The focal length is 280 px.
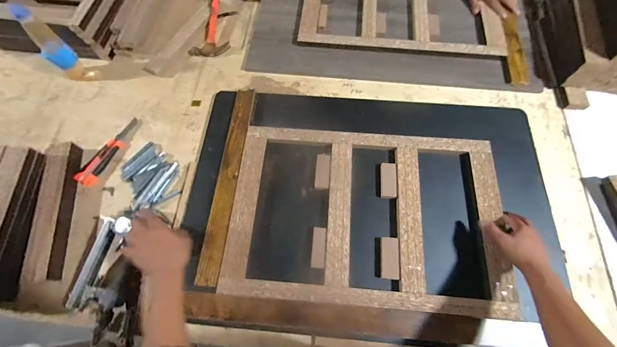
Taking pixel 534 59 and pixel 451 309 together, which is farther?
pixel 534 59

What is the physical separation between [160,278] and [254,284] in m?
0.171

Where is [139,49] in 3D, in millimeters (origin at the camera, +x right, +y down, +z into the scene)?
(-494, -363, 833)

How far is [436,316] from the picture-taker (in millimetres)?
523

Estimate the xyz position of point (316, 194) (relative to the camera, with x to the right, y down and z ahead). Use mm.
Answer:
(17, 45, 625)

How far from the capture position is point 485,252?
57.1 cm

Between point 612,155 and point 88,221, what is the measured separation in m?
1.249

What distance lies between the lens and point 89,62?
0.810m

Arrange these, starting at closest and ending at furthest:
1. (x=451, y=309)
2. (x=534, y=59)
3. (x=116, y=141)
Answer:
(x=451, y=309), (x=116, y=141), (x=534, y=59)

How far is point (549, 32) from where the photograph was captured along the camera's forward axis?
80.4cm

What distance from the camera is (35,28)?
67.3 centimetres

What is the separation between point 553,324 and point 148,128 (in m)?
0.884

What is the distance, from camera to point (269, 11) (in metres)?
0.876

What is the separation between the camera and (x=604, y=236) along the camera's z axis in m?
0.615

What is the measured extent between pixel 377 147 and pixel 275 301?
0.397 m

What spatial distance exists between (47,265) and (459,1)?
122.6 cm

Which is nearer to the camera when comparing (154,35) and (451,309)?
(451,309)

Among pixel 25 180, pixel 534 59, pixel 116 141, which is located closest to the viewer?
pixel 25 180

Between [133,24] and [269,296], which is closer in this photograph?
[269,296]

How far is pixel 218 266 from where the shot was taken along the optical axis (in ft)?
1.859

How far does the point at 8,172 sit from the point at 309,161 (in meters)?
0.637

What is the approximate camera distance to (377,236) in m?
0.609

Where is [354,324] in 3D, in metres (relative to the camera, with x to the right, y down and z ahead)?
(0.086, 0.283, 0.531)
